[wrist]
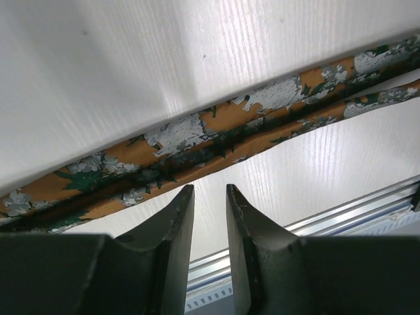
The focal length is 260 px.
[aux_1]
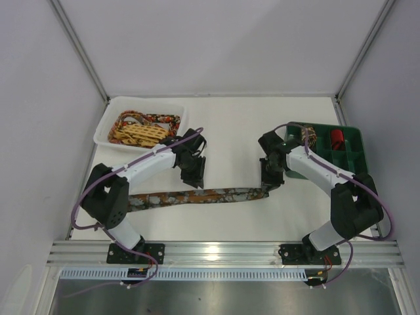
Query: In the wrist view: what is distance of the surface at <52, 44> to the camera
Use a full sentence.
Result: Seen from the camera, the surface at <52, 44> lies at a depth of 13.5 cm.
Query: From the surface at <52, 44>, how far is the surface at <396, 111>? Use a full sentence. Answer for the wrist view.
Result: The real-world distance between the surface at <52, 44> and the surface at <396, 111> is approximately 28.7 cm.
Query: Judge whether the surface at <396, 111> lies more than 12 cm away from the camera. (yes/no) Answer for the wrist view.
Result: yes
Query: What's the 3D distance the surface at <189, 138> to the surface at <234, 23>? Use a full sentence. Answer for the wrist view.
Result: The Euclidean distance from the surface at <189, 138> to the surface at <234, 23> measures 8.4 cm.
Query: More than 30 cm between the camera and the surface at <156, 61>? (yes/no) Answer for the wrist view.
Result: no
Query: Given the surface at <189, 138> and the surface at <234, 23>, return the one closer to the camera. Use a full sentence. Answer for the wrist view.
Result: Looking at the surface at <189, 138> and the surface at <234, 23>, the camera sits closer to the surface at <234, 23>.
